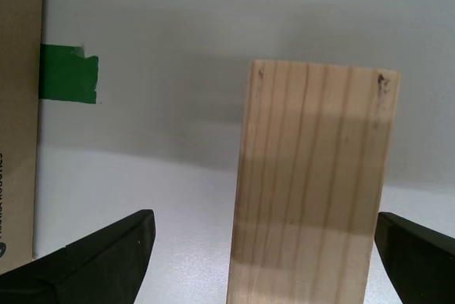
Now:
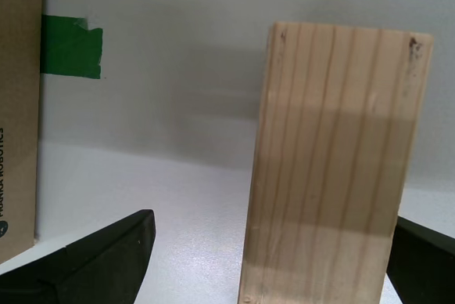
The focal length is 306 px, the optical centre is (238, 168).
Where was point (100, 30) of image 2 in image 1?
[96, 57]
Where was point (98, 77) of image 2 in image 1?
[93, 102]
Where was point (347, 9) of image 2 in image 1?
[331, 35]
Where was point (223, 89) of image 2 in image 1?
[213, 112]
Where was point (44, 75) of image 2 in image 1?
[43, 101]
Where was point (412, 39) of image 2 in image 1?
[380, 76]
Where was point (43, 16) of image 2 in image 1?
[42, 45]
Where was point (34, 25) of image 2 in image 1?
[33, 54]
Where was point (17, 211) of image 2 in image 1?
[15, 232]
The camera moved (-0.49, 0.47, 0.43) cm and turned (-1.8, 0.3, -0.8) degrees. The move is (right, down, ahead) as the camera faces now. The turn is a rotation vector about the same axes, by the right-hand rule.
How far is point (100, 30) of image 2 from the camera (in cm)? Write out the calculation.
Same point in image 1: (96, 57)
Lens distortion: small
With the camera's turn undone = (96, 57) rotated by (1.8, -0.3, 0.8) degrees = (94, 44)
Parallax in y = 44 - 30 = 14 px
Pixels from centre = 44 - 168 = -124 px
Depth = (focal length · move down - pixels from centre · move ahead) / parallax = (306 · 0.47 - (-124) · 0.43) / 14 = (143.82 - (-53.32)) / 14 = 197.14 / 14 = 14.1 cm
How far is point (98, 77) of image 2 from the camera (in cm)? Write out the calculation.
Same point in image 1: (93, 102)
Lens distortion: small
With the camera's turn undone = (93, 102) rotated by (1.8, -0.3, 0.8) degrees = (91, 90)
Parallax in y = 90 - 77 = 13 px
Pixels from centre = 90 - 168 = -78 px
Depth = (focal length · move down - pixels from centre · move ahead) / parallax = (306 · 0.47 - (-78) · 0.43) / 13 = (143.82 - (-33.54)) / 13 = 177.36 / 13 = 13.6 cm
